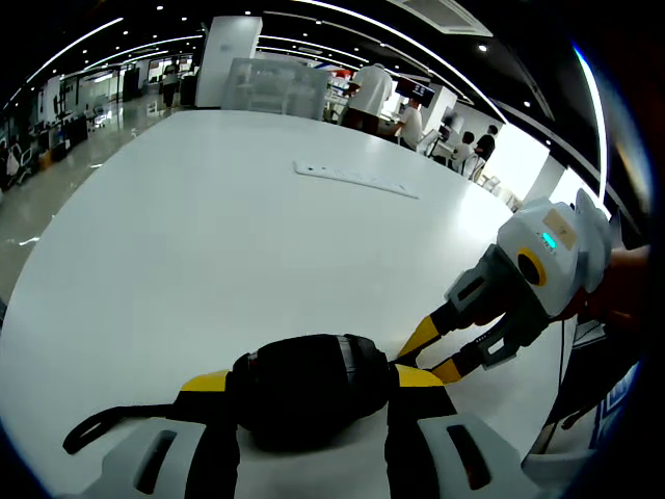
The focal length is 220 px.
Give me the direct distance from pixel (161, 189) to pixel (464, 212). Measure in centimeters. about 71 centimeters
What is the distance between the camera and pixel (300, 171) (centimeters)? about 37 centimeters
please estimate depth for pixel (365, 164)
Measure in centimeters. about 50 centimeters
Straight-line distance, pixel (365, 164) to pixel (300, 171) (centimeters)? about 21 centimeters
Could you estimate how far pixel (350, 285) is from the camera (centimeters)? about 22 centimeters
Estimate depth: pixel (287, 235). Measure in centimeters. about 25 centimeters
